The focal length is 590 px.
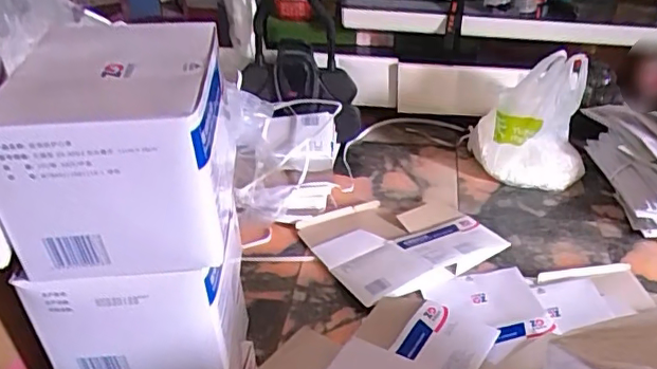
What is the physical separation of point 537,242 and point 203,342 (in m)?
1.017

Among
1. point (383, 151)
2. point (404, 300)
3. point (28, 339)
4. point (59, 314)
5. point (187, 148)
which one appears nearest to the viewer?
point (187, 148)

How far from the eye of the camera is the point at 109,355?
0.722 metres

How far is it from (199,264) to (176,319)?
79 mm

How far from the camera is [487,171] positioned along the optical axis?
1.735 m

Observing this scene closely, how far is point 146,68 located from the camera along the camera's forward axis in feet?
2.244

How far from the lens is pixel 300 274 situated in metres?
1.411

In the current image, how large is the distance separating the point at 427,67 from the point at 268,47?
46.4cm

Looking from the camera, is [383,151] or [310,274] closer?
[310,274]

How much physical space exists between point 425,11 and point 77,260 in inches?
56.95

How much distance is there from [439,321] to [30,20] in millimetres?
1307

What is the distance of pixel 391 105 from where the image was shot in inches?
74.80

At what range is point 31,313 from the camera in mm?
686

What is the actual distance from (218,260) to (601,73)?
5.646 ft

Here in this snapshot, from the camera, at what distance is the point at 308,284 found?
4.498ft

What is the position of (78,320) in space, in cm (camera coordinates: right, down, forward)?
(-26.5, 15.0, 68.7)

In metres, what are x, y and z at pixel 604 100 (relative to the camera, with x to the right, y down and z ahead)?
(0.972, -0.299, 1.991)

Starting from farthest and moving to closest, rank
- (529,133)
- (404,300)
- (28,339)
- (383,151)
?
(383,151), (529,133), (404,300), (28,339)

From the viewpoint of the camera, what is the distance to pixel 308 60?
69.70 inches

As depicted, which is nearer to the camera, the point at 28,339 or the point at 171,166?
the point at 171,166

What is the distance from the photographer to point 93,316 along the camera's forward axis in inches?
26.86

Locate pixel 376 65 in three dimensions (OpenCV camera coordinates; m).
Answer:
(0.149, -0.352, 1.797)

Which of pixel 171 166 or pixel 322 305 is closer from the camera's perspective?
pixel 171 166
